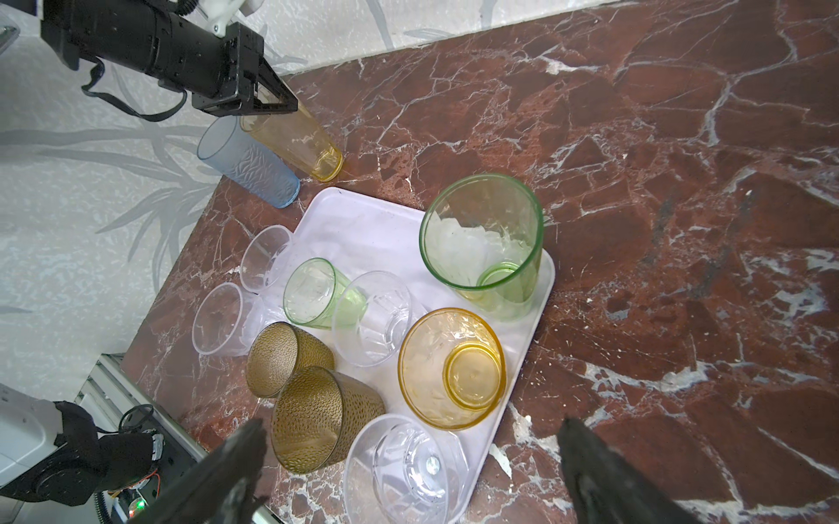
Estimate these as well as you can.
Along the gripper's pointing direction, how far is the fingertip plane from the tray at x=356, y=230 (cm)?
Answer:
35.3
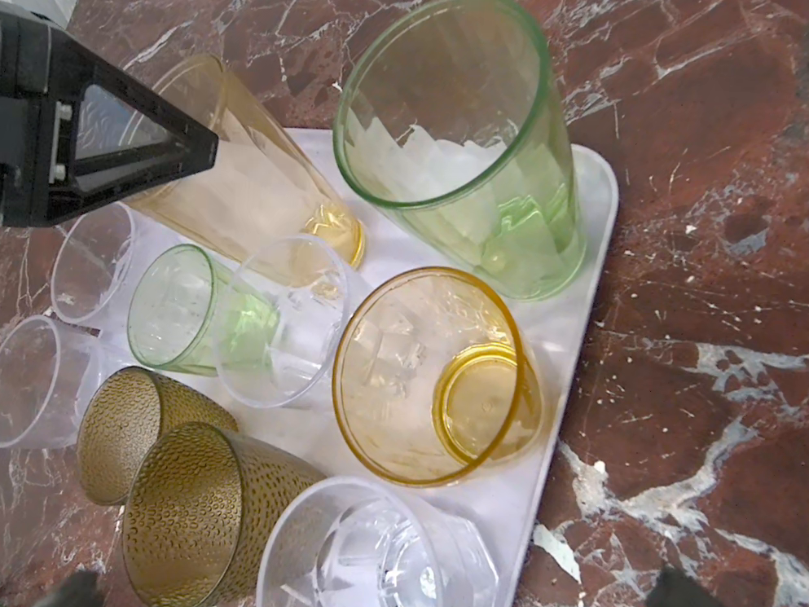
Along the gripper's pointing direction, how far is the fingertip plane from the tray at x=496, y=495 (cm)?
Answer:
14.3
